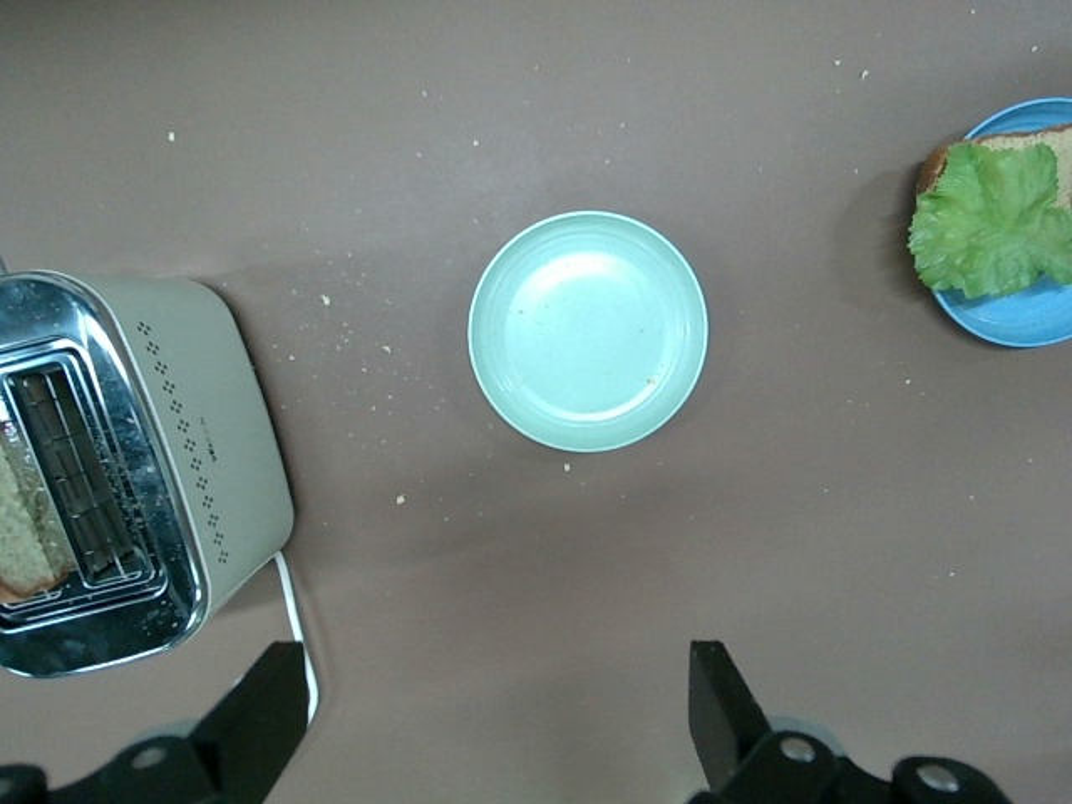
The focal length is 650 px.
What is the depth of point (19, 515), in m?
0.38
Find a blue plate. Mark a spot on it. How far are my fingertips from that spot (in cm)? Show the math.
Where the fingertips would meet: at (500, 654), depth ≈ 16.4 cm
Blue plate: at (590, 314), depth ≈ 55.3 cm
Forward = object depth − fingertip depth = 55.3 − 16.4 = 38.9 cm
Right of the fingertips ≈ 5.2 cm
Down from the fingertips ≈ -14.3 cm
Distance = √(forward² + right² + down²) = √(38.9² + 5.2² + (-14.3)²) = 41.8 cm
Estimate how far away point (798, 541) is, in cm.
59.6
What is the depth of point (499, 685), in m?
0.61
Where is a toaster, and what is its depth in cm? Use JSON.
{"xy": [143, 478], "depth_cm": 38.8}
